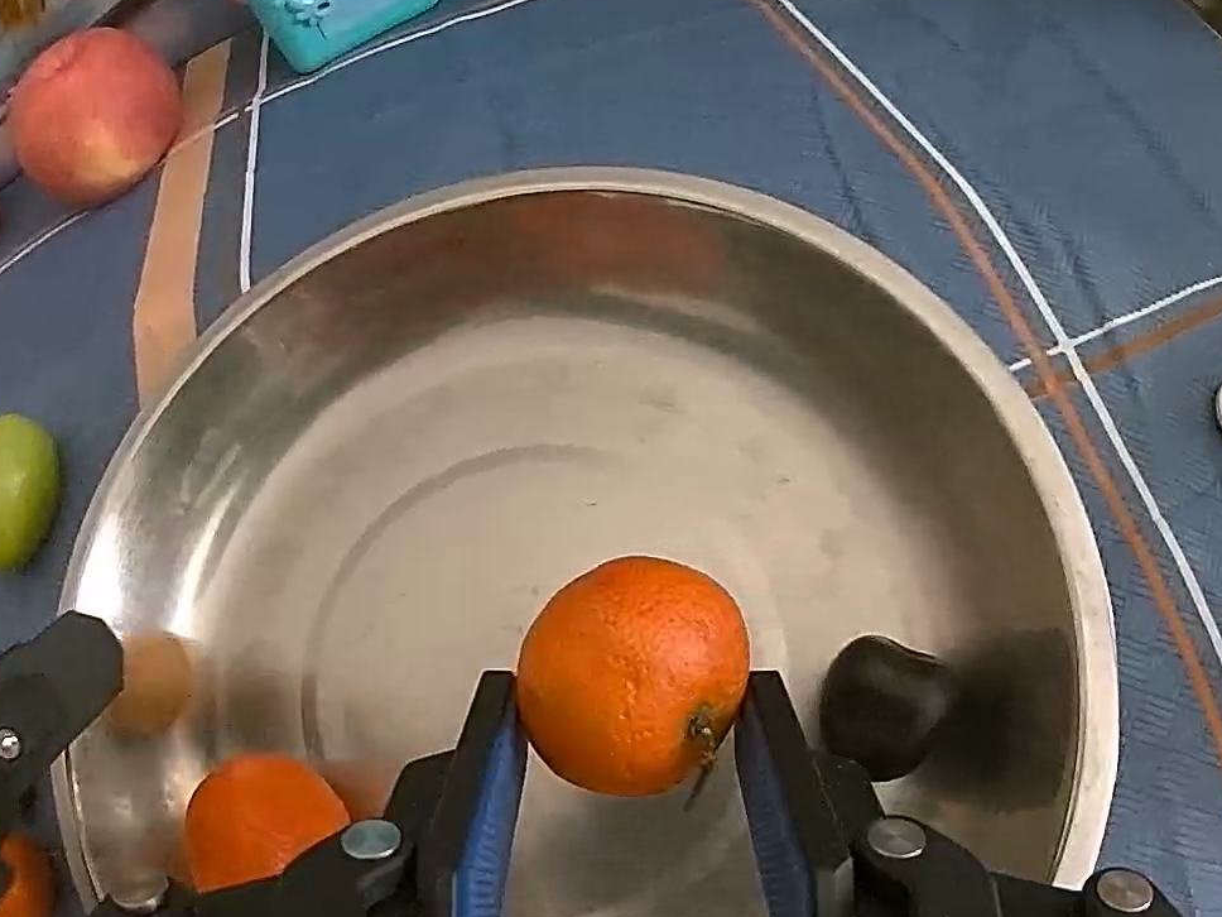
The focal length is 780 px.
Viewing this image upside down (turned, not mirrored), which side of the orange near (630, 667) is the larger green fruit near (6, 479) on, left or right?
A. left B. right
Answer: B
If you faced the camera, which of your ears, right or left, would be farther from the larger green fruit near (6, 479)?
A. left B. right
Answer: A
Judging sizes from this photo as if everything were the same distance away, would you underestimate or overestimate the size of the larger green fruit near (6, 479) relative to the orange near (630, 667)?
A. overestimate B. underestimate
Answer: B
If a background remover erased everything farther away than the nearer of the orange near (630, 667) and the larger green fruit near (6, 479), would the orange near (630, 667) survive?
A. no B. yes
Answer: B
